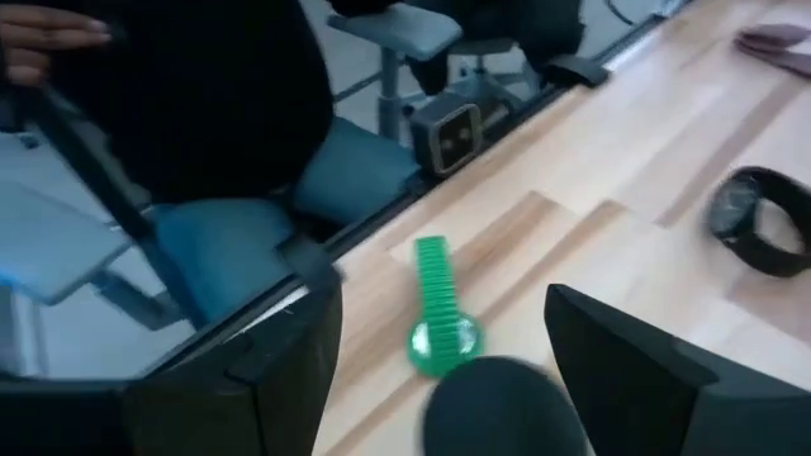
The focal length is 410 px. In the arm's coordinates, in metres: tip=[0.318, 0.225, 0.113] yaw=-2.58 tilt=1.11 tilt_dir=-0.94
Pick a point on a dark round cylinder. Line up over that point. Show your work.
Dark round cylinder: at (503, 404)
Spot straight below the gripper: (462, 441)
Error right in the picture ≈ 0.013 m
Error up in the picture ≈ -0.019 m (measured parallel to the ground, though from here the point appears above the landing spot)
Picture right, in the arm's axes = (cos(yaw), sin(yaw)) = (cos(-2.58), sin(-2.58)) = (-0.846, -0.533)
Picture up, in the arm's axes = (-sin(yaw), cos(yaw)) = (0.533, -0.846)
Move = error right × picture right + error up × picture up = 0.013 × (-0.846, -0.533) + (-0.019) × (0.533, -0.846) = (-0.021, 0.009) m
Target = tip + move = (0.318, 0.225) + (-0.021, 0.009) = (0.297, 0.234) m
Length of the move = √((-0.021)² + 0.009²) = 0.023 m
Lined up before the move (within 0.02 m)? 0.023 ≥ 0.02, so no
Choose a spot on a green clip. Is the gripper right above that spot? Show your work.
Green clip: at (436, 316)
Spot straight below the gripper: (462, 441)
Error right in the picture ≈ -0.008 m
Error up in the picture ≈ 0.051 m
Picture right, in the arm's axes = (cos(yaw), sin(yaw)) = (cos(-2.58), sin(-2.58)) = (-0.846, -0.533)
Picture up, in the arm's axes = (-sin(yaw), cos(yaw)) = (0.533, -0.846)
Move = error right × picture right + error up × picture up = -0.008 × (-0.846, -0.533) + 0.051 × (0.533, -0.846) = (0.034, -0.039) m
Target = tip + move = (0.318, 0.225) + (0.034, -0.039) = (0.352, 0.186) m
Length of the move = √(0.034² + (-0.039)²) = 0.052 m
Lined up (within 0.02 m)? 0.052 ≥ 0.02, so no
